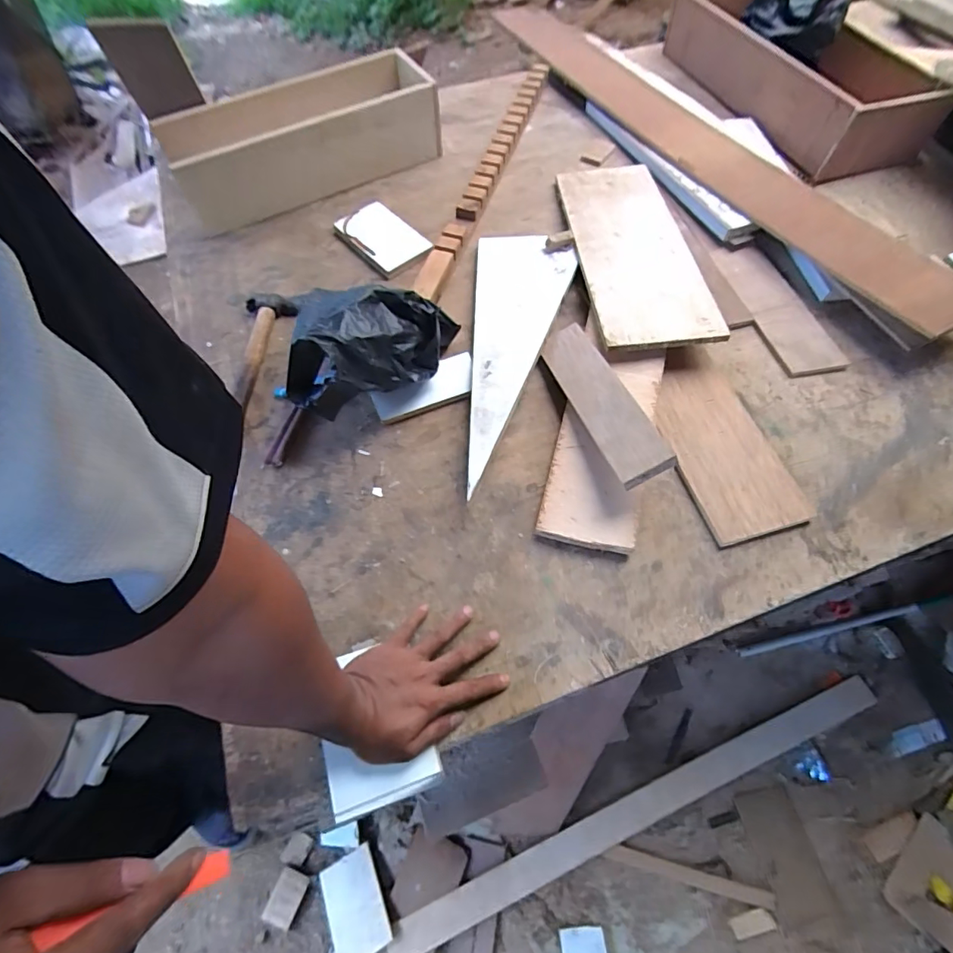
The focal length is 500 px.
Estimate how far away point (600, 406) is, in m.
0.625
